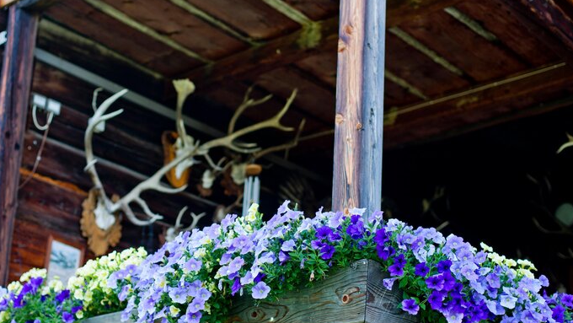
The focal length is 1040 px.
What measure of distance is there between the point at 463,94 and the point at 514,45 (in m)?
0.78

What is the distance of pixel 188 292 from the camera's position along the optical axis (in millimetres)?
4329

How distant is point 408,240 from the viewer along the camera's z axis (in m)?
4.07

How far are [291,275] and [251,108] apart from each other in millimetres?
4432

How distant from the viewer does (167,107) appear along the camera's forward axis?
26.6 feet

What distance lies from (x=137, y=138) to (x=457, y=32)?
8.32 feet

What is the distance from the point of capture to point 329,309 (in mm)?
4060

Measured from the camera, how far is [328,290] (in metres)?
4.10

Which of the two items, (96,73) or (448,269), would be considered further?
(96,73)

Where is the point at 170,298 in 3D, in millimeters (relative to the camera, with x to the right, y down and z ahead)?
(-496, 589, 4430)

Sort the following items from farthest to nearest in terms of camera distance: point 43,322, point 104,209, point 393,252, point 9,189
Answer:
point 104,209 > point 9,189 > point 43,322 > point 393,252

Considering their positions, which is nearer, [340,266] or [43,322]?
[340,266]

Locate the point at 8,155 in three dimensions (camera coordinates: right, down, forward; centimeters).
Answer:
(-173, -4, 643)

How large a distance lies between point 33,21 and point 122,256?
7.26 feet

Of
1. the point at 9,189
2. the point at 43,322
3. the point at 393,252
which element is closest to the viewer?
the point at 393,252

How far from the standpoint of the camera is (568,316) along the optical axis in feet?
15.1

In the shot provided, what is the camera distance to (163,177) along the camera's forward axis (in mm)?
7958

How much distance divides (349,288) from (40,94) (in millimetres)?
3957

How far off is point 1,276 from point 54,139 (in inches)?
59.2

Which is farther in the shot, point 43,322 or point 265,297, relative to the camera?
point 43,322

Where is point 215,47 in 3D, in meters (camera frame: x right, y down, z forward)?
(-0.52, -0.83, 7.58)

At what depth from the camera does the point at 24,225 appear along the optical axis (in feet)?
22.9

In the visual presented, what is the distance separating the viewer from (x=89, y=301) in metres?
5.11
